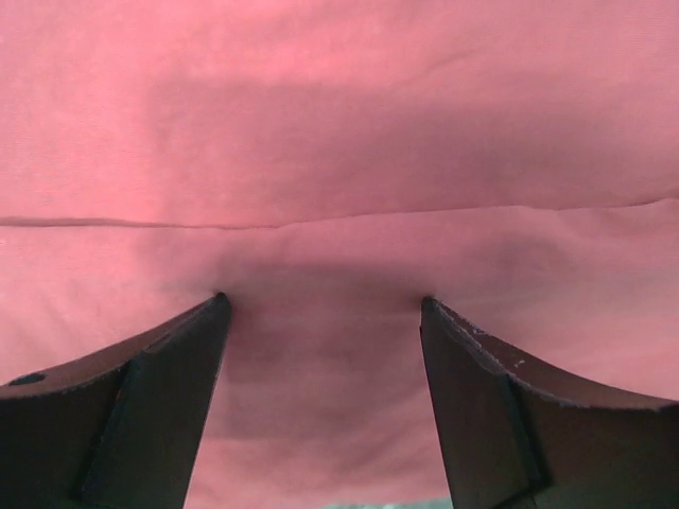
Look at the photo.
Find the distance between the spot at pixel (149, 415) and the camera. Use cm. Approximately 9.1cm.
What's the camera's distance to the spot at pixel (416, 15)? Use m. Maybe 0.127m.
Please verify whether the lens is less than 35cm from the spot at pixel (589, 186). Yes
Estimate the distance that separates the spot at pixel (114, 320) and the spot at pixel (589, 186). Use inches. That's roughly 7.1in.
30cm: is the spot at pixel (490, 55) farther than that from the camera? No
